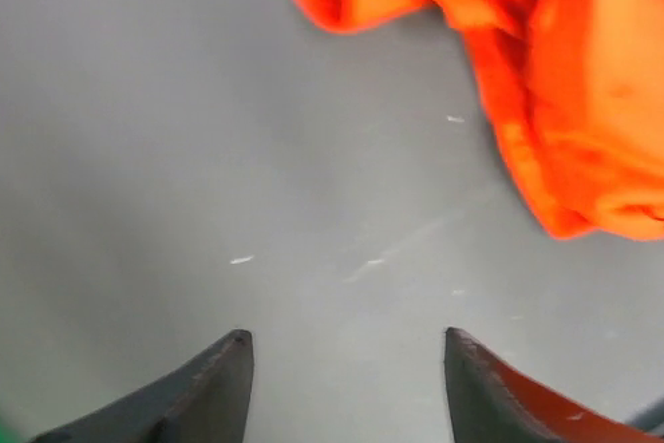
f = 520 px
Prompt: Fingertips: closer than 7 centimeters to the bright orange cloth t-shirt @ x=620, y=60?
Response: no

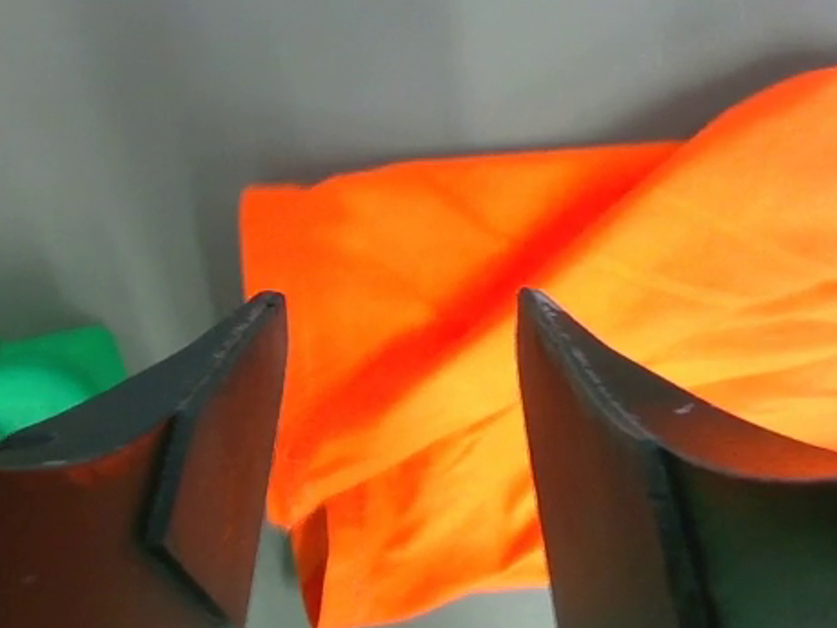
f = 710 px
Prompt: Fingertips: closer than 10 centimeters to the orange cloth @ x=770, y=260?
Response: no

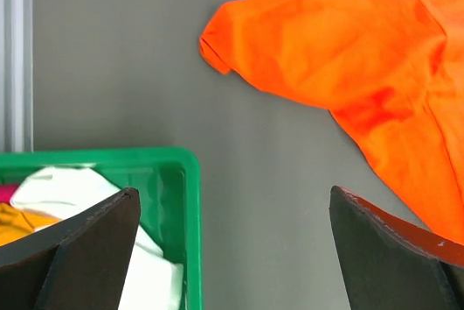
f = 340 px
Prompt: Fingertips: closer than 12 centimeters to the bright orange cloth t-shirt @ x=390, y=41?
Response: no

